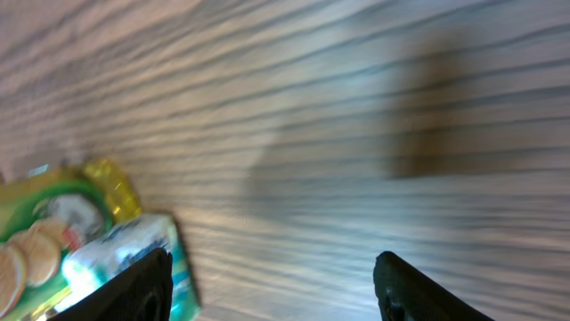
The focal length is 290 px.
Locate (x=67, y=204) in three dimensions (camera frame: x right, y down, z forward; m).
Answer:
(-0.110, 0.023, 0.145)

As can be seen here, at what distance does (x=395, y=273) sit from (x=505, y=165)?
2.43 inches

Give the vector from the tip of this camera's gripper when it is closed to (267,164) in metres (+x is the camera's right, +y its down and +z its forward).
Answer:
(-0.007, -0.032, 0.042)

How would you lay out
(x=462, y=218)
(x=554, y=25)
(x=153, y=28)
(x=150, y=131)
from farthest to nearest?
(x=150, y=131)
(x=153, y=28)
(x=462, y=218)
(x=554, y=25)

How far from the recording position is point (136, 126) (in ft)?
0.520

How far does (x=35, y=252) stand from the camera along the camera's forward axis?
129 millimetres

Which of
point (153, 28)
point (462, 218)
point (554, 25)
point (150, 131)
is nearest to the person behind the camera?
point (554, 25)

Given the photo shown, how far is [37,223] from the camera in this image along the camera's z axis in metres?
0.133

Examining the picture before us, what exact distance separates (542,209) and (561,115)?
0.034m

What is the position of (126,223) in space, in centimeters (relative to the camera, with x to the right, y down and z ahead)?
(-8.8, 3.6, 16.1)

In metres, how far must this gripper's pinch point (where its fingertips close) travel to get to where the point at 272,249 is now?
0.060

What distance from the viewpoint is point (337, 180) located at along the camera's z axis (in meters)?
0.127

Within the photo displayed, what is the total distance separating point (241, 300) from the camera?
0.574 ft

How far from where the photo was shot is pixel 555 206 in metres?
0.101

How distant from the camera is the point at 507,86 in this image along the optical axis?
9.5cm

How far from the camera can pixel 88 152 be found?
180mm

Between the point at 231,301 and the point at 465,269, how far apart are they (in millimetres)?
131

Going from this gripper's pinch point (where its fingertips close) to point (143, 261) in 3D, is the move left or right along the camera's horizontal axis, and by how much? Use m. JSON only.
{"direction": "left", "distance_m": 0.038}

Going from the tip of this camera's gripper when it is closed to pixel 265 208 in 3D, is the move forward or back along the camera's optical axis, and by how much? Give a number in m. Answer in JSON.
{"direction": "forward", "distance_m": 0.050}

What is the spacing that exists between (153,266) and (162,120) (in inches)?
3.56

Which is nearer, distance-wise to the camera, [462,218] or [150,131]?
[462,218]

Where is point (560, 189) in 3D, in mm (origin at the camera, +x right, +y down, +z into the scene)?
(96, 11, 98)

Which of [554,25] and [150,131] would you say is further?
[150,131]

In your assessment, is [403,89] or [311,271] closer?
[403,89]

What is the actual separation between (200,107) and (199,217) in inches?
2.49

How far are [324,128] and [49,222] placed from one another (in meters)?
0.137

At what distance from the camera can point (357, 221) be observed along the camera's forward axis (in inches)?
5.11
